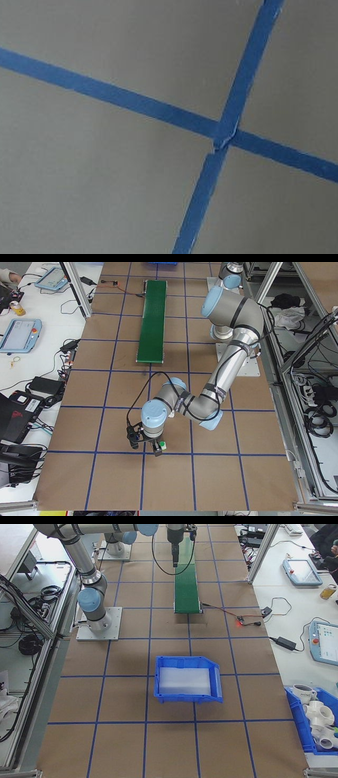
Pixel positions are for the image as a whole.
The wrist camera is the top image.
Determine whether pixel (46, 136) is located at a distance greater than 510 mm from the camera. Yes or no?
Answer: no
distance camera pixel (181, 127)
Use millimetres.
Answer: 286
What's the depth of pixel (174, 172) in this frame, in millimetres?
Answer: 288
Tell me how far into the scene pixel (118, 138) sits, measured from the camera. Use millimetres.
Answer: 291
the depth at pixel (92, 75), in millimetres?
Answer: 290
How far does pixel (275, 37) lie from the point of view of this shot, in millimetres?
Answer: 279
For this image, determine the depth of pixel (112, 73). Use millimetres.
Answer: 289
